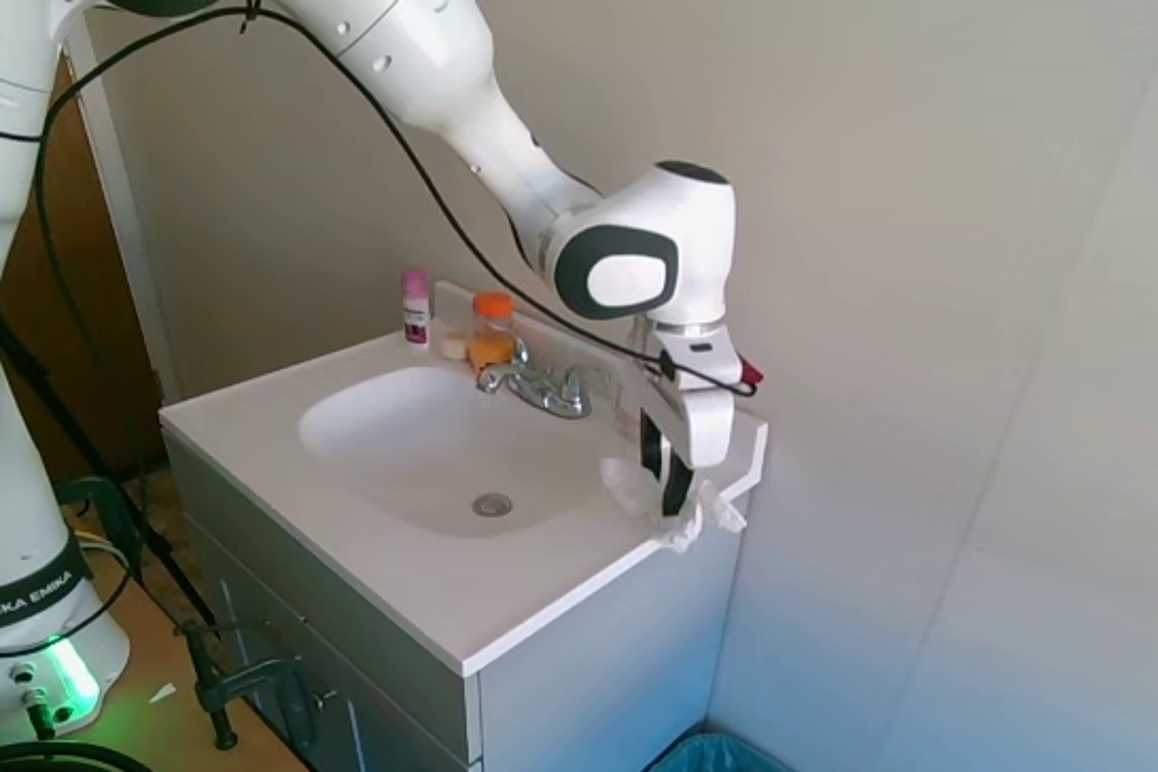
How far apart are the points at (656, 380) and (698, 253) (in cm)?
15.3
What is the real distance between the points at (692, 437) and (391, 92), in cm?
37.4
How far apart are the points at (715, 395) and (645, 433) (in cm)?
16.4
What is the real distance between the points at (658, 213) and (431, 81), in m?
0.215
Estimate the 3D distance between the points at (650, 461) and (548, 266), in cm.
28.1
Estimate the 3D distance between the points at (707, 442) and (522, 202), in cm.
28.1
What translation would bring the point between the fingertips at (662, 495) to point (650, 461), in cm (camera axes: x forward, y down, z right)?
0.9, -3.8, -1.3
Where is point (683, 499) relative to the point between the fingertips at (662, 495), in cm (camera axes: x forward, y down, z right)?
-4.4, 0.5, 1.8
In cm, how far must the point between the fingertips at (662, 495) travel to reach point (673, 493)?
5.5
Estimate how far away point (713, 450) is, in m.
0.778
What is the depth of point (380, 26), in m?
0.553
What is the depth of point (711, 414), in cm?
76.0
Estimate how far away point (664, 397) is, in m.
0.822
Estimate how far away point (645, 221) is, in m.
0.704
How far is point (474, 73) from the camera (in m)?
0.601
